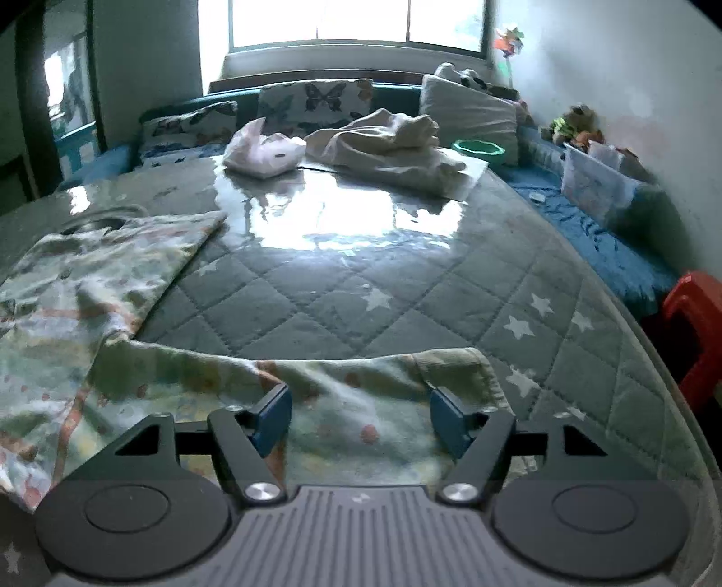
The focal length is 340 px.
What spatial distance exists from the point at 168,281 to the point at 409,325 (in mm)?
186

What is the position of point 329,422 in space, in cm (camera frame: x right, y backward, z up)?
(-1.5, -15.4, -5.3)

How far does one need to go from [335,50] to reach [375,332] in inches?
104.03

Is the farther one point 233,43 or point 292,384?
point 233,43

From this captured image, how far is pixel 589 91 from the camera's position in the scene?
1177 millimetres

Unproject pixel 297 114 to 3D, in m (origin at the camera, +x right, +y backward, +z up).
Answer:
(-0.341, -1.541, 1.055)

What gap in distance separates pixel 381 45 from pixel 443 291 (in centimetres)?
272.4

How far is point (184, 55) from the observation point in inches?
53.76

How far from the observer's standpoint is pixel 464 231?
0.31 meters

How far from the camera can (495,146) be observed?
147.4 cm

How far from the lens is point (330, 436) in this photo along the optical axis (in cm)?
14.9

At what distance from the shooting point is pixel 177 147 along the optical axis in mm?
1494

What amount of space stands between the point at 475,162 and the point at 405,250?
1.048ft

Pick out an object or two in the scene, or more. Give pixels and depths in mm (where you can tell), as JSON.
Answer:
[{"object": "shirt", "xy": [81, 279], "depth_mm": 243}, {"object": "red stool", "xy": [695, 324]}, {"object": "cushioned bench", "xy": [316, 96], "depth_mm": 1507}]

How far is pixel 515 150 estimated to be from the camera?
1.57 m

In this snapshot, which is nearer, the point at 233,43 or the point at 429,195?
the point at 429,195

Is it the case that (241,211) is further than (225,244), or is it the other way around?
(241,211)

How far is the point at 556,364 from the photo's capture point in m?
0.19
